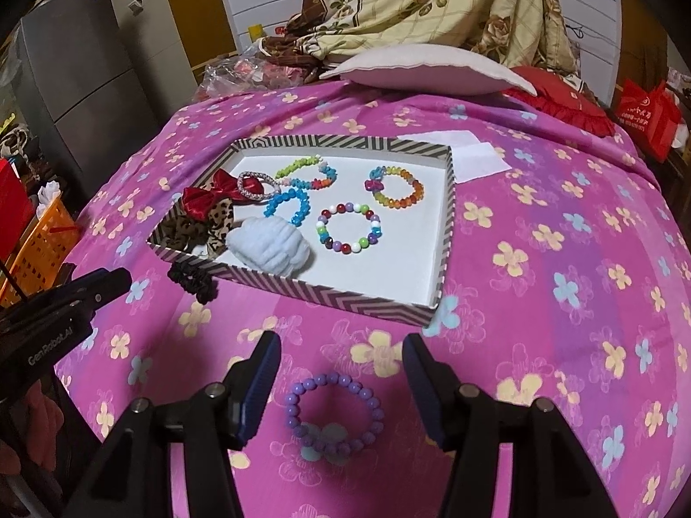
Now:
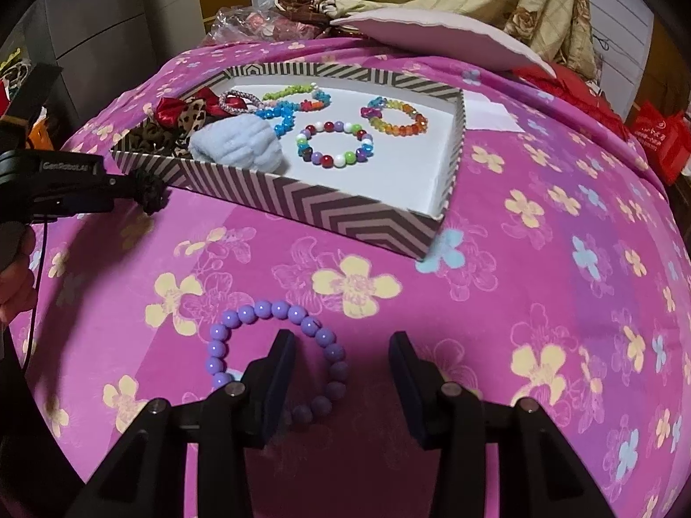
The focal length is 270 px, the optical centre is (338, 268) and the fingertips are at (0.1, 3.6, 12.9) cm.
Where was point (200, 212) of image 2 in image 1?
[250, 303]
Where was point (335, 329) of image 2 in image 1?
[371, 386]
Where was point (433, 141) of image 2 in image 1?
[429, 209]
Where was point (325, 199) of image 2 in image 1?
[353, 299]
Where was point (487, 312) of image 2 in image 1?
[477, 358]
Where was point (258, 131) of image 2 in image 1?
[288, 237]
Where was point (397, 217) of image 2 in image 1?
[405, 308]
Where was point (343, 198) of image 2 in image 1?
[366, 299]
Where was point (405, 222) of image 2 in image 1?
[411, 310]
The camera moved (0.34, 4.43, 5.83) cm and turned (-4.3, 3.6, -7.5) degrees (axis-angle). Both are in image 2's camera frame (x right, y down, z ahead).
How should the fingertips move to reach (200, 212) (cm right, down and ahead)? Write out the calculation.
Match in image 1: (250, 303)
Lens distortion: too large to triangulate
Depth ≈ 17.9 cm
Right of the camera ≈ -10.3 cm
Down from the camera ≈ -4.1 cm
From the fingertips = (right, down, depth) - fingertips = (-10.3, -4.1, 17.9) - (0.1, 3.6, 12.9) = (-10.4, -7.7, 5.0) cm
Between the fingers? no
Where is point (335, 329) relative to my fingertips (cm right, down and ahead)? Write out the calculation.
Match in image 1: (371, 386)
Lens distortion: too large to triangulate
Depth ≈ 13.3 cm
Right of the camera = (x - centre x) × depth / focal length = (335 - 338) × 13.3 / 270 = -0.1 cm
Down from the camera = (y - centre y) × depth / focal length = (329 - 268) × 13.3 / 270 = 3.0 cm
From the fingertips = (right, down, depth) - fingertips = (-0.1, 3.0, 13.3) - (0.1, 3.6, 12.9) = (-0.2, -0.6, 0.4) cm
Between the fingers? maybe
